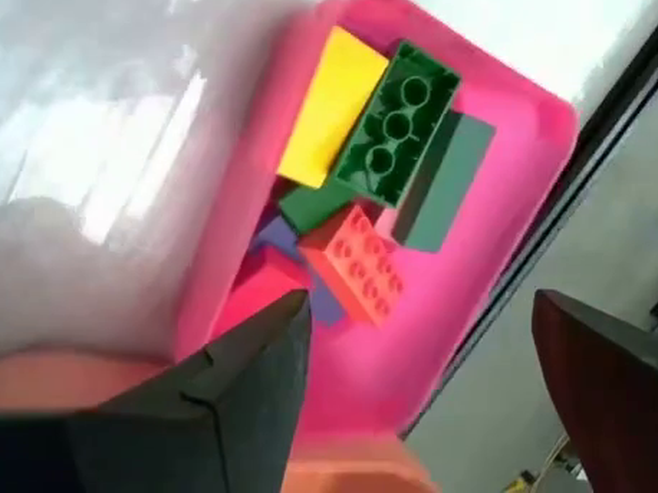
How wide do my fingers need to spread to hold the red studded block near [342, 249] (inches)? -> 1.4 in
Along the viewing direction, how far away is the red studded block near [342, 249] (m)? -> 0.221 m
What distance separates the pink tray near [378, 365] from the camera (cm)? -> 27.0 cm
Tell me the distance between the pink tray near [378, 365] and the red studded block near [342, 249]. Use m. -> 0.086 m
